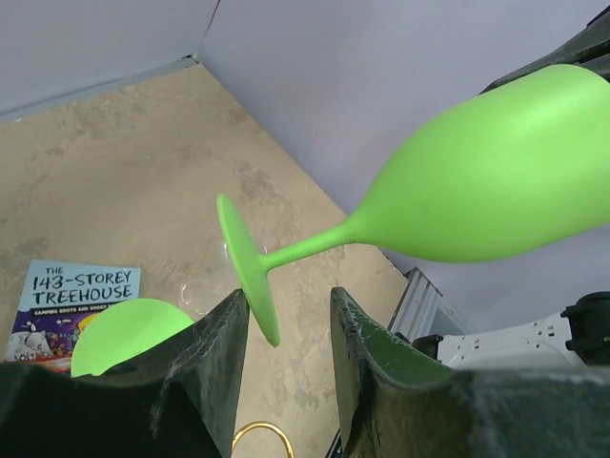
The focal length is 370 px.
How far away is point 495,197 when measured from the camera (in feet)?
0.493

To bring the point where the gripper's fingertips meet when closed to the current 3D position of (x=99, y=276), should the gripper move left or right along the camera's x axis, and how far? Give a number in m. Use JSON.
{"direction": "left", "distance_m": 0.276}

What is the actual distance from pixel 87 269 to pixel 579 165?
54.0 cm

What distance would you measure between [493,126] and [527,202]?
34mm

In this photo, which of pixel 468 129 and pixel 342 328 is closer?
pixel 342 328

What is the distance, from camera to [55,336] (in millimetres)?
441

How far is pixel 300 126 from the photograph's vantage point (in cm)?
84.4

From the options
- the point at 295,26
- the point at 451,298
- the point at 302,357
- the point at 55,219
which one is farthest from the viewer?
the point at 451,298

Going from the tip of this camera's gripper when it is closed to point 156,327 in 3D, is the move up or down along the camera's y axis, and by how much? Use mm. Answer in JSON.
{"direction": "down", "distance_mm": 37}

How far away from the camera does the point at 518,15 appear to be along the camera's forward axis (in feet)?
1.838

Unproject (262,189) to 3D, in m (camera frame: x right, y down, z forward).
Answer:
(-0.098, -0.088, 0.768)

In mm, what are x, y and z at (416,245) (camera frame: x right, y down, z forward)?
(49, 6, 171)

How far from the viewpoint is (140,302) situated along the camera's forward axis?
239mm

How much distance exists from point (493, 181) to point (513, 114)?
1.15 inches

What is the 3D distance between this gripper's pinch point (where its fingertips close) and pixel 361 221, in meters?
0.050

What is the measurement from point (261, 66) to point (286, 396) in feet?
2.197

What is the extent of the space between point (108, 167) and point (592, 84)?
636 millimetres

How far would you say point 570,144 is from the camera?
146 millimetres

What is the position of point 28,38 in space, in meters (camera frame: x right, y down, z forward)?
(-0.391, -0.268, 0.510)

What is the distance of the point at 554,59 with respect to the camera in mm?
192

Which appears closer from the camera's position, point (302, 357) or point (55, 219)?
point (55, 219)

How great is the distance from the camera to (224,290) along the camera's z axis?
0.614m

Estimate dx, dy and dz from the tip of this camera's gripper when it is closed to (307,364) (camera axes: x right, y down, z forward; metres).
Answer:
(0.004, 0.203, 0.487)

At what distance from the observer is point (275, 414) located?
1.856 ft

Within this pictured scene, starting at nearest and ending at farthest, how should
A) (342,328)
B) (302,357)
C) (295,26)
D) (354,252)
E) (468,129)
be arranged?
(342,328)
(468,129)
(302,357)
(295,26)
(354,252)

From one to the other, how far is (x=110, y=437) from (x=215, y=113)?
819mm

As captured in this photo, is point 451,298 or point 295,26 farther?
point 451,298
